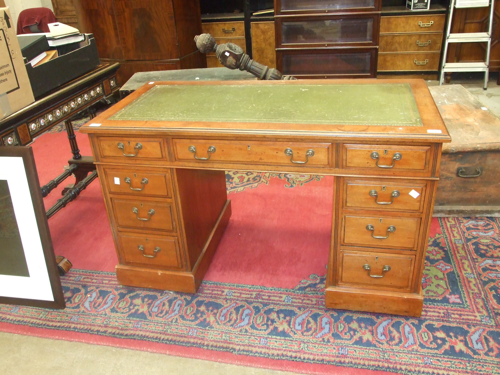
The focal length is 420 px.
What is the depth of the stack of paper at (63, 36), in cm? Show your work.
Endpoints: (47, 42), (83, 34)
Actual span ≈ 22.4 cm
Apparent span = √((83 - 47)² + (42 - 34)²) = 37 px
Depth = focal length · actual span / apparent span = 420 · 22.4 / 37 = 254.3 cm
